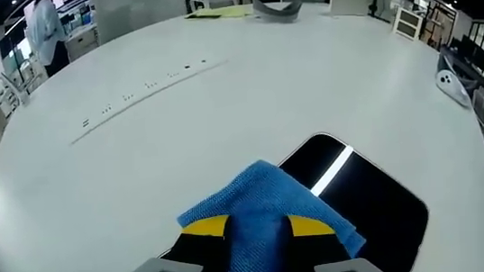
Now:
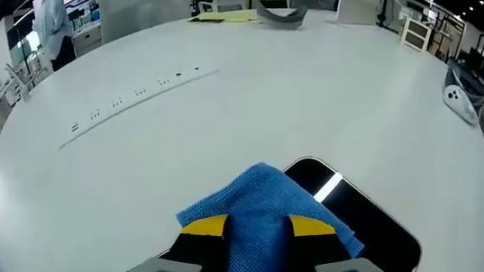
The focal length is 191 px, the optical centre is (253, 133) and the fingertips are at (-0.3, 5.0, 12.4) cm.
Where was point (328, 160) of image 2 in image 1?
[337, 134]
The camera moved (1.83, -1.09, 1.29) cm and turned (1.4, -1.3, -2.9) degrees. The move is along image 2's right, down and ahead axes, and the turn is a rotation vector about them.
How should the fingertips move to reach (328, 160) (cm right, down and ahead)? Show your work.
Same point in image 1: (337, 134)
Lens distortion: too large to triangulate
Estimated depth: about 18.0 cm
Right of the camera: about 7.5 cm
Down from the camera: about 2.7 cm
Offset = (right, down, depth) - fingertips = (7.5, 2.7, 18.0) - (-0.3, 5.0, 12.4) = (7.8, -2.3, 5.6) cm
Between the fingers? no
